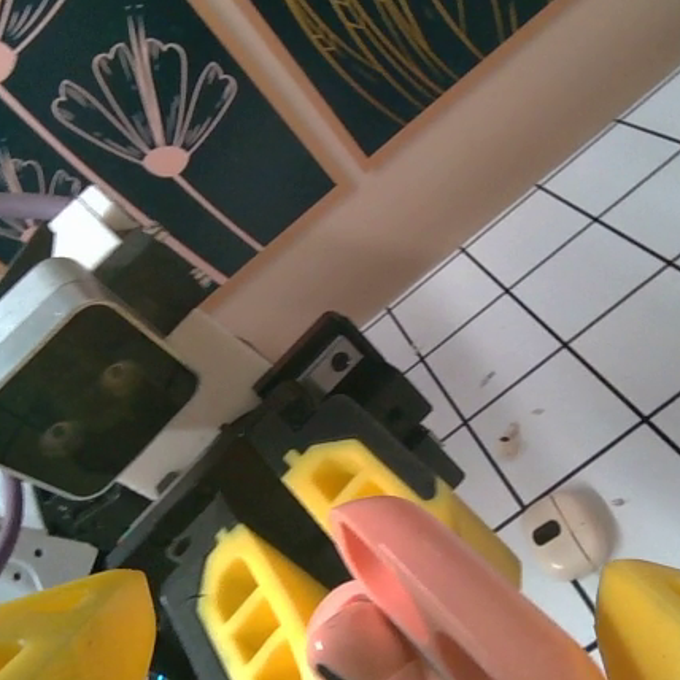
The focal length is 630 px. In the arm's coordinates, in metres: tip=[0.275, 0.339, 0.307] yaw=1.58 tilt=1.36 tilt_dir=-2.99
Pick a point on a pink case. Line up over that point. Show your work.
Pink case: at (507, 669)
Spot straight below the gripper: (407, 624)
Error right in the image ≈ 0.018 m
Error up in the image ≈ -0.013 m
Image right, in the arm's axes = (cos(yaw), sin(yaw)) = (cos(1.58), sin(1.58)) = (-0.009, 1.000)
Image up, in the arm's axes = (-sin(yaw), cos(yaw)) = (-1.000, -0.009)
Move = error right × image right + error up × image up = 0.018 × (-0.009, 1.000) + (-0.013) × (-1.000, -0.009) = (0.013, 0.018) m
Target = tip + move = (0.275, 0.339) + (0.013, 0.018) = (0.288, 0.357) m
Length of the move = √(0.013² + 0.018²) = 0.022 m
Already lined up (within 0.02 m)? 0.022 ≥ 0.02, so no
